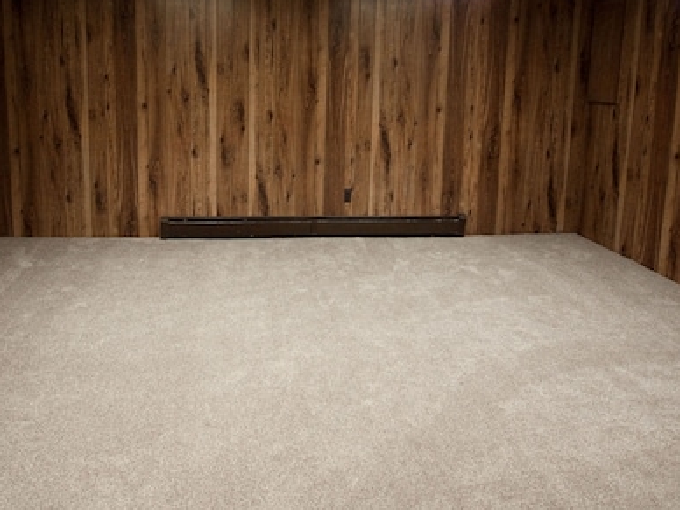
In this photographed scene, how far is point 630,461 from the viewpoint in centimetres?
266

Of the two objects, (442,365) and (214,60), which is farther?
(214,60)

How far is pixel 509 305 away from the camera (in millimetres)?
4356

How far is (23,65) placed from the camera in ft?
17.6

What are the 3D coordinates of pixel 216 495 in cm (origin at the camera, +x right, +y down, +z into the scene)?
(-43, 83, 233)

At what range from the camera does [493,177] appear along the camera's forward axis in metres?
6.22

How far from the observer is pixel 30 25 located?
531 centimetres

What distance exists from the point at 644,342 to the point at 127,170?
13.6ft

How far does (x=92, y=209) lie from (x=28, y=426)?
3365 millimetres

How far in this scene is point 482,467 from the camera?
2586 millimetres

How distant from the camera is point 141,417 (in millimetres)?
2813

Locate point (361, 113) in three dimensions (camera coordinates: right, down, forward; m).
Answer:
(0.19, -1.26, 5.91)

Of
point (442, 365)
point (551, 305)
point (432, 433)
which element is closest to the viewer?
point (432, 433)

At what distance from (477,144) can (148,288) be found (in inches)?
128

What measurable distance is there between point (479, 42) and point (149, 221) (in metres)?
3.31

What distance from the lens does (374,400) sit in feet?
9.99

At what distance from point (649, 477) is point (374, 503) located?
3.38 ft

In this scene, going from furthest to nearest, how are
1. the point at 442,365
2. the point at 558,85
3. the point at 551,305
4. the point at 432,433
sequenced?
the point at 558,85 > the point at 551,305 > the point at 442,365 > the point at 432,433

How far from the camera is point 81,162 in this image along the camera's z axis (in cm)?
563

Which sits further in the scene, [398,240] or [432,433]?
[398,240]

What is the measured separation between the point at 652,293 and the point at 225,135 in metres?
3.52

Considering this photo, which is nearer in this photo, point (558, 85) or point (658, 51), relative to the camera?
point (658, 51)

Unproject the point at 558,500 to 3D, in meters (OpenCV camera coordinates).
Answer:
(0.74, 0.83, 2.41)
